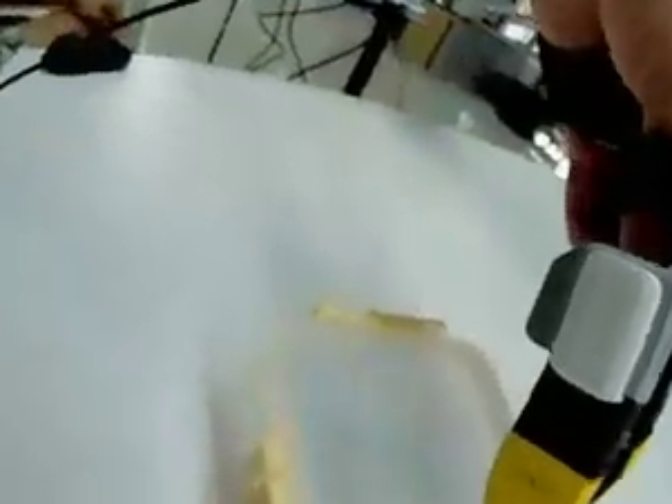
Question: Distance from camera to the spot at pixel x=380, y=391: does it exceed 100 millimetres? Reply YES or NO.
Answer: YES.

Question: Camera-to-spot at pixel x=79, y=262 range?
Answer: Close to 236 millimetres.

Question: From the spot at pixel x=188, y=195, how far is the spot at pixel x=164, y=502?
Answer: ~214 millimetres

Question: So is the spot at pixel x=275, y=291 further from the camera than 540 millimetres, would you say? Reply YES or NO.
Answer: NO.

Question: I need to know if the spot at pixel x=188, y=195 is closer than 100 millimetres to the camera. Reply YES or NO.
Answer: NO.

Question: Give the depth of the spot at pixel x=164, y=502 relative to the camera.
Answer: Around 160 millimetres.

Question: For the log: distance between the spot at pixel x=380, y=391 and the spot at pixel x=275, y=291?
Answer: About 85 millimetres, straight-line.

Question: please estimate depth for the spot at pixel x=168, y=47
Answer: It's 2208 millimetres away.

